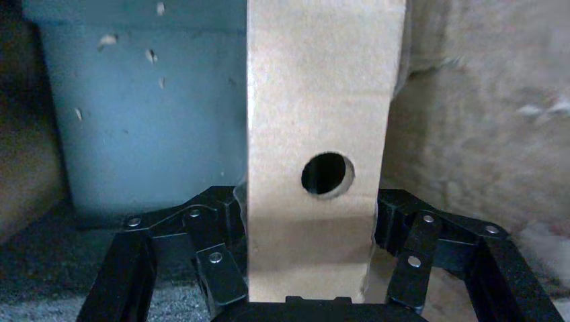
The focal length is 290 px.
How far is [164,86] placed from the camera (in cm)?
24.5

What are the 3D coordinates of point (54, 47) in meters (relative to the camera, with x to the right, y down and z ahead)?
(-0.177, -0.089, 0.221)

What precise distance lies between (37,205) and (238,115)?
18.8 cm

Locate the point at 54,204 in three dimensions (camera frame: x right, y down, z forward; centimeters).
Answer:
(-20.9, 3.6, 26.1)

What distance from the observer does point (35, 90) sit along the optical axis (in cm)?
22.6

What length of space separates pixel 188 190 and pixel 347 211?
199mm

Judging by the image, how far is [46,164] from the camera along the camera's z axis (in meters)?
0.24

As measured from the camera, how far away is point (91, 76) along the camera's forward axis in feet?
0.77

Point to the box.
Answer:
(315, 100)

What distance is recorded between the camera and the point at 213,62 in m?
0.24

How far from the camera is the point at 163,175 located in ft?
0.89

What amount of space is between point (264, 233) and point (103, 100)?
0.20 metres

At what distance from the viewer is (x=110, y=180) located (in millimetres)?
265

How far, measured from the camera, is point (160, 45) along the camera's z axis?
23.3cm

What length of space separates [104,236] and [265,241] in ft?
0.71
